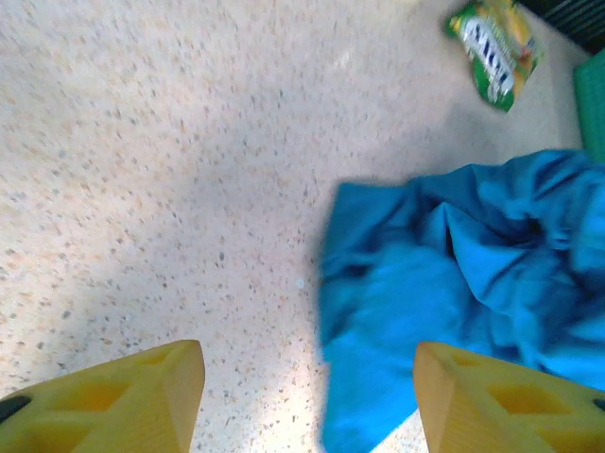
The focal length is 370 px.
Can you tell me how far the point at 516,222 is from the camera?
0.290 meters

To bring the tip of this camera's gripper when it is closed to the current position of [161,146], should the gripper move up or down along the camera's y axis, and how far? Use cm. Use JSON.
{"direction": "up", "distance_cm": 8.7}

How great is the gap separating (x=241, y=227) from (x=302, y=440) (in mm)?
157

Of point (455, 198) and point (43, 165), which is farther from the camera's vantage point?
point (455, 198)

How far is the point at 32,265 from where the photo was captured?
199mm

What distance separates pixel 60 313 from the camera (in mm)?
201

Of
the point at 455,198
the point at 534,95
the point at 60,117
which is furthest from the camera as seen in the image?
the point at 534,95

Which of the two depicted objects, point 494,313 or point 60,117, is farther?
point 494,313

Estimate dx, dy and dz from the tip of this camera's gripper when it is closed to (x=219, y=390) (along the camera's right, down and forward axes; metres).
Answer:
(-0.055, 0.072, 0.143)

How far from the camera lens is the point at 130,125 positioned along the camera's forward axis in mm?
236

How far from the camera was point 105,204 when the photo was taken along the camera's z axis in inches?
8.72

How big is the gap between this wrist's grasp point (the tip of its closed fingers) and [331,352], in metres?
0.185

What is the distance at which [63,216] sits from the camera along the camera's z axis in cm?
21.0

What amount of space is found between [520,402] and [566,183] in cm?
25.5

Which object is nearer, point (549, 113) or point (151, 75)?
point (151, 75)

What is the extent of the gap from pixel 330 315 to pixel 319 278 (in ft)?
0.102

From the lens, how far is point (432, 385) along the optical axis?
0.081 metres

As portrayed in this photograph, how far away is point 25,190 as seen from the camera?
0.203 meters

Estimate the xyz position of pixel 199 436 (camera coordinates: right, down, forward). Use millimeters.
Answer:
(-64, 131, 226)

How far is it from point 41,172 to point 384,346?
248 mm

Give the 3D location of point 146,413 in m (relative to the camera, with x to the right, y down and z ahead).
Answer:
(-0.027, 0.033, 0.063)

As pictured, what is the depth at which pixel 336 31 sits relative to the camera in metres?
0.340

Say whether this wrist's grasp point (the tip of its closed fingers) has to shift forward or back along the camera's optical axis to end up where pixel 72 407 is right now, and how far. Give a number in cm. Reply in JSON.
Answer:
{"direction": "back", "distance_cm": 2.8}

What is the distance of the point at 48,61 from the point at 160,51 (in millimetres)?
68

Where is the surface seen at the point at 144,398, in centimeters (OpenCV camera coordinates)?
(-2.7, 3.0, 6.3)

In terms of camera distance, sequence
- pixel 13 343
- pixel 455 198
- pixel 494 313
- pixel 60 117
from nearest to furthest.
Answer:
pixel 13 343
pixel 60 117
pixel 494 313
pixel 455 198

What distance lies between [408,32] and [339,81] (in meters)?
0.128
